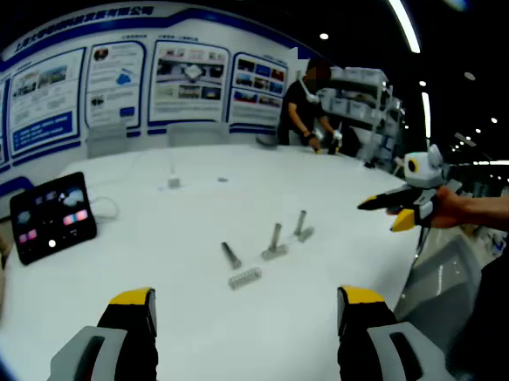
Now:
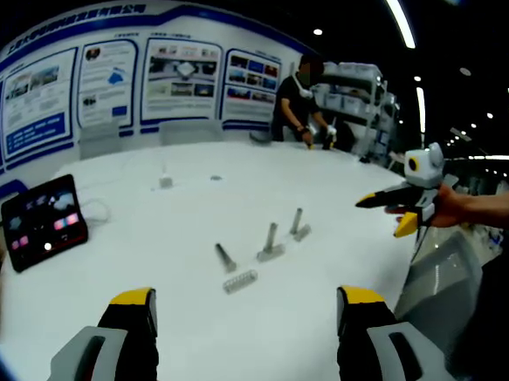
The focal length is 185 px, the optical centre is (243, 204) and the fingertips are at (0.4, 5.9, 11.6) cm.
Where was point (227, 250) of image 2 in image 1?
[233, 248]
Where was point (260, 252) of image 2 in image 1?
[265, 251]
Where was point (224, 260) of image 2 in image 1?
[230, 257]
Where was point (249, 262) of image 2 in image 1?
[254, 260]
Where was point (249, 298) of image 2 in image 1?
[252, 297]
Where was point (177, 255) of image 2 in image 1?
[183, 252]
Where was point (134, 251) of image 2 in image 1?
[141, 248]
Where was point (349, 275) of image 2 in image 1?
[352, 275]
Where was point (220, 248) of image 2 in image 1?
[226, 246]
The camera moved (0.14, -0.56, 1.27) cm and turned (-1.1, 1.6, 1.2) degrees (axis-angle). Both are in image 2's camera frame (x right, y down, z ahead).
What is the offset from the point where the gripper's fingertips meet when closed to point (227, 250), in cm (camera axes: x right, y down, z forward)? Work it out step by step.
Same point in image 1: (233, 248)
Lens distortion: small
Without the rotation = (233, 248) rotated by (1.1, -1.6, -1.2) degrees = (229, 245)
Parallax in y = 245 - 250 = -5 px, too small to triangulate
Depth ~ 31.9 cm
Right of the camera ~ -2.9 cm
Down from the camera ~ 8.1 cm
From the fingertips = (right, down, depth) - fingertips = (-2.9, 8.1, 31.9) - (0.4, 5.9, 11.6) = (-3.3, 2.2, 20.3) cm
Between the fingers? no
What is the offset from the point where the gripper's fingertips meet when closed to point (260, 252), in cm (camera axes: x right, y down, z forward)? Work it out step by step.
Same point in image 1: (265, 251)
Lens distortion: small
Without the rotation = (265, 251) rotated by (1.1, -1.6, -1.2) degrees = (261, 247)
Parallax in y = 247 - 252 = -5 px, too small to triangulate
Depth ~ 30.8 cm
Right of the camera ~ 2.9 cm
Down from the camera ~ 8.2 cm
From the fingertips = (right, down, depth) - fingertips = (2.9, 8.2, 30.8) - (0.4, 5.9, 11.6) = (2.5, 2.3, 19.2) cm
Between the fingers? no
